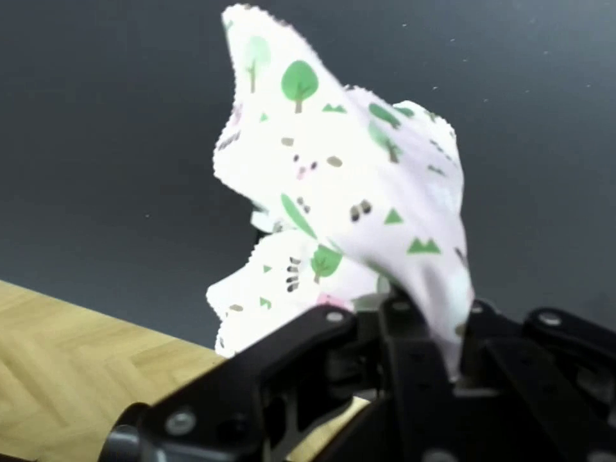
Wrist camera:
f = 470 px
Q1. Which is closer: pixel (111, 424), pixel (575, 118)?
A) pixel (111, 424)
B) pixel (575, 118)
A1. B)

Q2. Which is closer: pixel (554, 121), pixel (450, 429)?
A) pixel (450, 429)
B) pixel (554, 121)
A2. A)

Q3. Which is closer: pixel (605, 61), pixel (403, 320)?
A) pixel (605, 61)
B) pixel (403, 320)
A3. B)

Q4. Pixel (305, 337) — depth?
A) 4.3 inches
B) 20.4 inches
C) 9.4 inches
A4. A)

